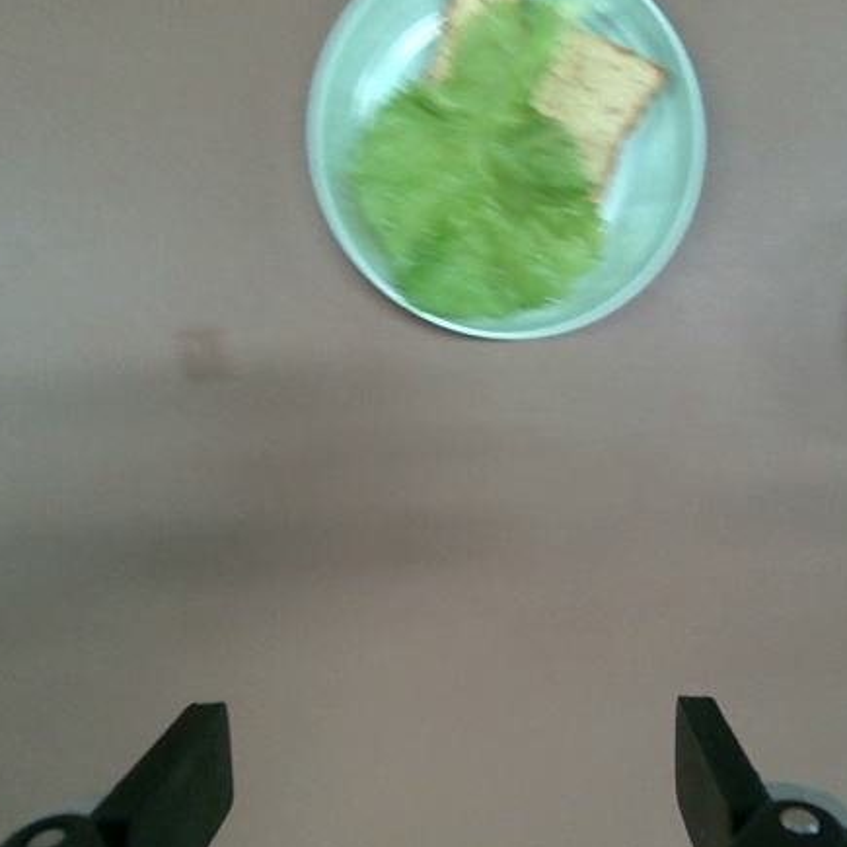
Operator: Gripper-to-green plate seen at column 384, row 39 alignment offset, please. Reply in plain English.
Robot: That's 5.1cm to the left and 24.0cm up.
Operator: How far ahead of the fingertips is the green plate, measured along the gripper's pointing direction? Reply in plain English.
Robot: The green plate is 23.9cm ahead.
